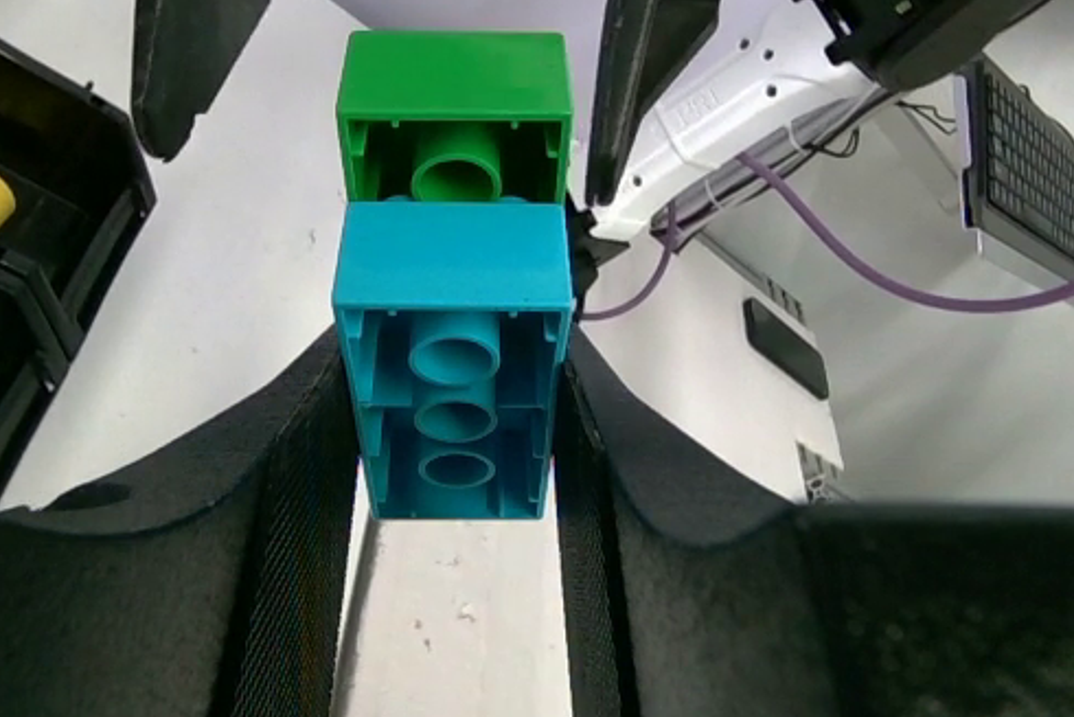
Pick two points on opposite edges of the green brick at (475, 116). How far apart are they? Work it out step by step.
Actual size ≈ 3.2 cm
Edges: (338, 116), (570, 116)
Size in the image = 570 - 338 = 232 px
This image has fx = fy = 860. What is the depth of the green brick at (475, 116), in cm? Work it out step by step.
Depth = focal length × actual size / size in the image = 860 × 3.2 / 232 = 11.9 cm
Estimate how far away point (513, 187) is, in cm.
13.8
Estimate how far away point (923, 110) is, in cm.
86.4
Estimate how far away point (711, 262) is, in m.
1.028
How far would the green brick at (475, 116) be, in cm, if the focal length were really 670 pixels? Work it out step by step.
Depth = focal length × actual size / size in the image = 670 × 3.2 / 232 = 9.2 cm
